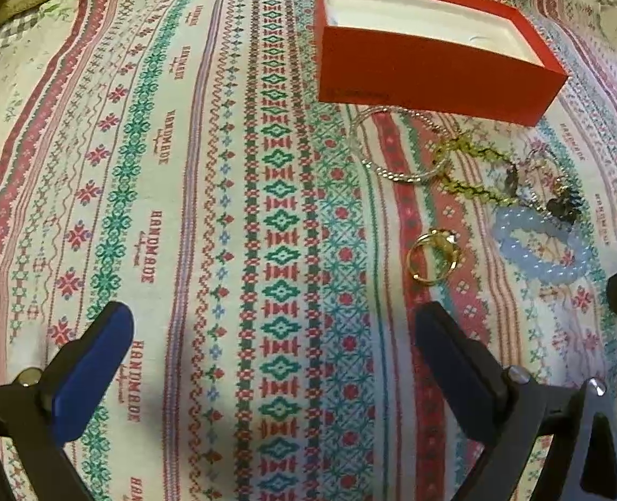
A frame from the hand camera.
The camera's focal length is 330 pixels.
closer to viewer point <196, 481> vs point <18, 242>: Point <196, 481>.
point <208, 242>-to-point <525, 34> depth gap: 26mm.
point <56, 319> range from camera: 142mm.
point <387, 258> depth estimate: 163mm.
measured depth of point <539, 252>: 170mm.
